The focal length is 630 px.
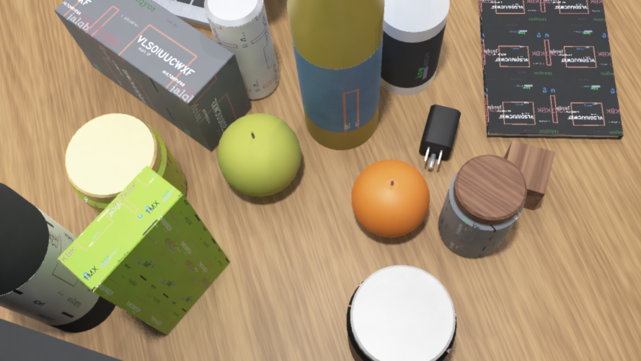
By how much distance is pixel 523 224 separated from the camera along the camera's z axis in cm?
60.4

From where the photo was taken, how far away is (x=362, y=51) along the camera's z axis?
0.494m

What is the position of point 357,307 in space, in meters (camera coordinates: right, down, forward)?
(0.029, 0.097, 0.482)

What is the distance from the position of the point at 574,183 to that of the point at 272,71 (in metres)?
0.320

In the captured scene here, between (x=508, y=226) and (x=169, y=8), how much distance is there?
1.457ft

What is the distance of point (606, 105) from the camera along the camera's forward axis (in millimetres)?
638

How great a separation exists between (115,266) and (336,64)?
22.5cm

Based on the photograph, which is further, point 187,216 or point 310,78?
point 310,78

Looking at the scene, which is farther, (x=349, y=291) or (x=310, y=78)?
(x=349, y=291)

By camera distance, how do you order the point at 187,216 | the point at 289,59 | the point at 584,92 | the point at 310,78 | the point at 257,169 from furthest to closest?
1. the point at 289,59
2. the point at 584,92
3. the point at 257,169
4. the point at 310,78
5. the point at 187,216

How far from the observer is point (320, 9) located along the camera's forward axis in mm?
458

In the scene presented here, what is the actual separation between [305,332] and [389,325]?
12.4cm

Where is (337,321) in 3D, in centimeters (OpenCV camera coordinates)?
(1.5, 12.9, 57.8)

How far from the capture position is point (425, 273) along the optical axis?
1.606 feet

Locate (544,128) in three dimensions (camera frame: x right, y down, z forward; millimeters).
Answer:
(224, -52, 632)

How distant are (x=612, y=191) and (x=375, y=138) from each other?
23.6 centimetres

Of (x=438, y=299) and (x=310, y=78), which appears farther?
(x=310, y=78)

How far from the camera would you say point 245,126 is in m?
0.581

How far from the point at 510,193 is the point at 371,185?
12.0cm

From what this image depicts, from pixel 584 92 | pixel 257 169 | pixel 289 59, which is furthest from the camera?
pixel 289 59

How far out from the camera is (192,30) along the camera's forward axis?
1.937 ft

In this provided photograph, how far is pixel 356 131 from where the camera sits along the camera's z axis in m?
0.613

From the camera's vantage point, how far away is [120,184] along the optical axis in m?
0.539
